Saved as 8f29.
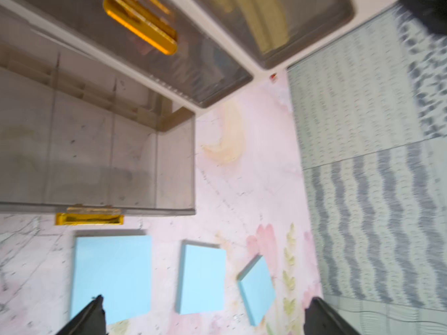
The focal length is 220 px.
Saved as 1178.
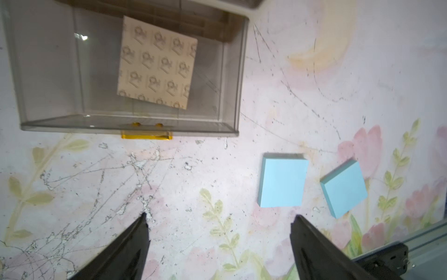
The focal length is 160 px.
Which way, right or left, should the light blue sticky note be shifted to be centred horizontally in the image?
left
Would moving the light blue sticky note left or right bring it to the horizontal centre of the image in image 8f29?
right
